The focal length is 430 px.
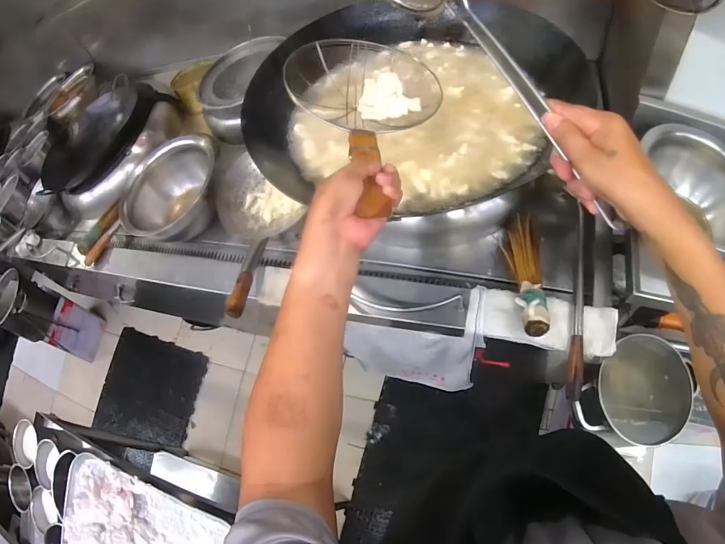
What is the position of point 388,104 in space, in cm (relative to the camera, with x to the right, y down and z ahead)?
(3.6, -27.8, 66.5)

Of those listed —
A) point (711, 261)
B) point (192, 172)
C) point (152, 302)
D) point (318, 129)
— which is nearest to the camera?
point (711, 261)

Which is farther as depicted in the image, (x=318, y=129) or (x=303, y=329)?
(x=318, y=129)

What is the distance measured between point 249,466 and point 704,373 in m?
0.415

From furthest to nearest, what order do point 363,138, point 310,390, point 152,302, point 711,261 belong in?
point 152,302
point 363,138
point 310,390
point 711,261

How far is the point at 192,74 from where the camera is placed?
47.64 inches

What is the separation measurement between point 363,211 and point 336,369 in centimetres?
15.3

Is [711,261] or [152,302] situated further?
[152,302]

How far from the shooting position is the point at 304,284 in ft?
1.279

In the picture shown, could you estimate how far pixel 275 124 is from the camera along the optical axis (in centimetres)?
81.7

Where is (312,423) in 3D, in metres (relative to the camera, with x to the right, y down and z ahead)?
(-0.047, 0.132, 0.359)

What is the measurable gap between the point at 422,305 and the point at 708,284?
1.676 feet

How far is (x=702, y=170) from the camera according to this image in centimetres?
63.0

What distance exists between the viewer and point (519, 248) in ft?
2.685

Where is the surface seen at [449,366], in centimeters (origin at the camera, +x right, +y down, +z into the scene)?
(20.3, 22.2, 96.5)

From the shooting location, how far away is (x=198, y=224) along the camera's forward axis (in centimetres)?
101.3

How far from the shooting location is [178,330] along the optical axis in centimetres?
182.9

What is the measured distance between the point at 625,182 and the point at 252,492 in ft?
1.345

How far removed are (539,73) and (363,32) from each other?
427mm

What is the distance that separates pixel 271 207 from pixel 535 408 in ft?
3.624

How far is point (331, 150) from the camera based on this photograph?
2.755ft

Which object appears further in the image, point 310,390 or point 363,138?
point 363,138

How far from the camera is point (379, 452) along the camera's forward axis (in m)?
1.387
